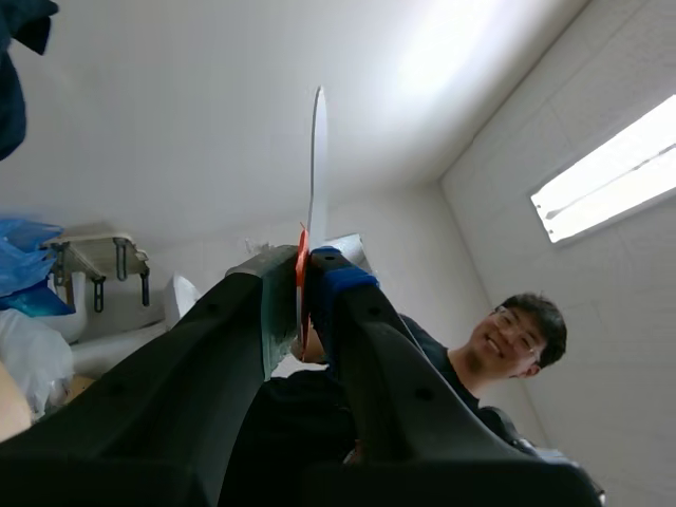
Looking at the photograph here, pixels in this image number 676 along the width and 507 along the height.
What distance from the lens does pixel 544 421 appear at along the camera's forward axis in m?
2.39

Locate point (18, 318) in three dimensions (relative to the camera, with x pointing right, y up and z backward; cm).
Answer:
(-143.2, -29.7, -178.8)

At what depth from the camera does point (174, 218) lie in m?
2.04

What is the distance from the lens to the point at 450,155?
238.2 cm

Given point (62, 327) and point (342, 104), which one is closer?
point (342, 104)

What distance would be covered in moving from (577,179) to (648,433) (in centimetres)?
116.2

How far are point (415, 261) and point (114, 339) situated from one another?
178.1cm

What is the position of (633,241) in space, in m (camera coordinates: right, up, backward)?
(1.140, 0.038, -1.612)

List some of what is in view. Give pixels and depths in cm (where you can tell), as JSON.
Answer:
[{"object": "person", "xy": [506, 349], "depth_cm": 85.4}, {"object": "light", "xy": [602, 169], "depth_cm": 164.0}, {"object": "thin white paddle", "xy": [317, 157]}]

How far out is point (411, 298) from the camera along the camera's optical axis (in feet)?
8.32

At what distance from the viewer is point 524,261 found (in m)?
2.20

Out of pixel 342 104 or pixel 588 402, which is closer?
pixel 342 104

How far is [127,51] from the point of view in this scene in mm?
1095

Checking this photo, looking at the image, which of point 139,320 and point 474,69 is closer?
point 474,69

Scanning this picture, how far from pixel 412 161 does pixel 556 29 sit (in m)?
0.91

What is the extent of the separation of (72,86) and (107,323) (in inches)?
64.70

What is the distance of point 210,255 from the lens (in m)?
2.45

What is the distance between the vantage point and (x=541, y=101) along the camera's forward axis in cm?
181.1
